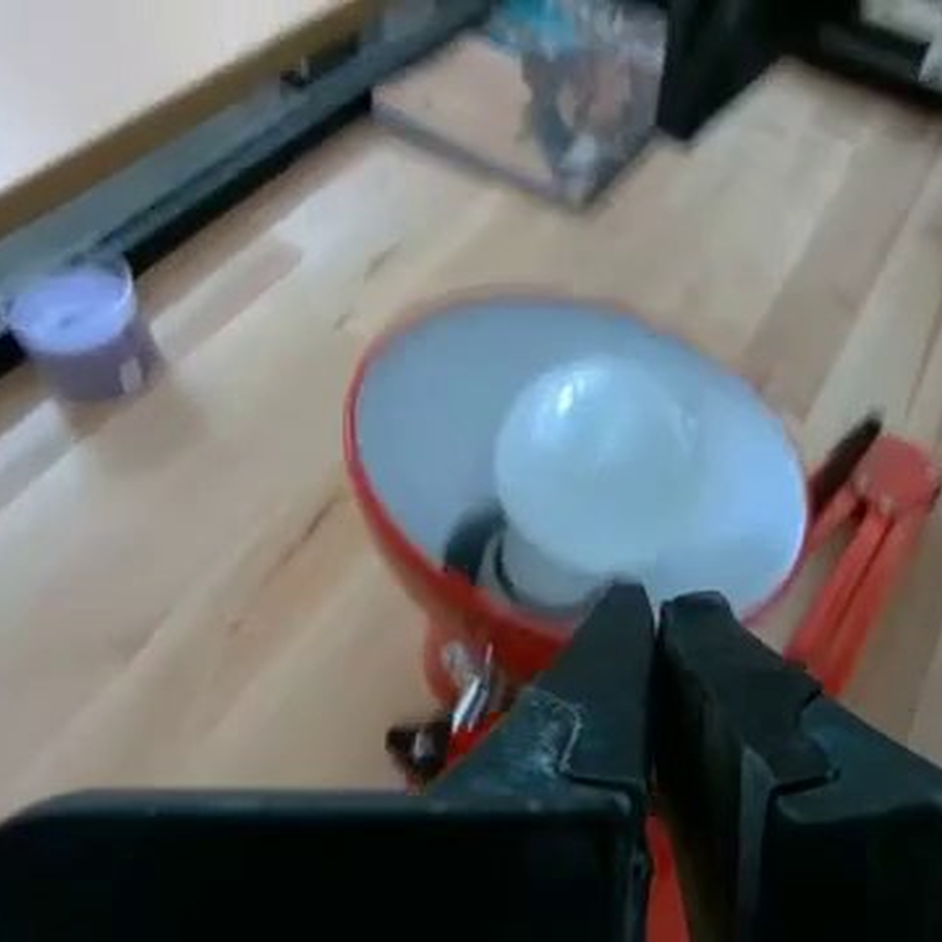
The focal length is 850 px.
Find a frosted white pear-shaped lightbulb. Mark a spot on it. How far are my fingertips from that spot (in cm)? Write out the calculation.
Where the fingertips would meet: at (657, 627), depth ≈ 11.0 cm
Frosted white pear-shaped lightbulb: at (600, 435), depth ≈ 21.3 cm
Forward = object depth - fingertip depth = 21.3 - 11.0 = 10.3 cm
Right of the fingertips ≈ -0.5 cm
Down from the fingertips ≈ -3.0 cm
Straight-line distance = sqrt(forward^2 + right^2 + down^2) = sqrt(10.3^2 + (-0.5)^2 + (-3.0)^2) = 10.7 cm
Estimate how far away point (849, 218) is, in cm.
51.0
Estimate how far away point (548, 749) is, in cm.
6.4
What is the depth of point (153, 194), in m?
0.435
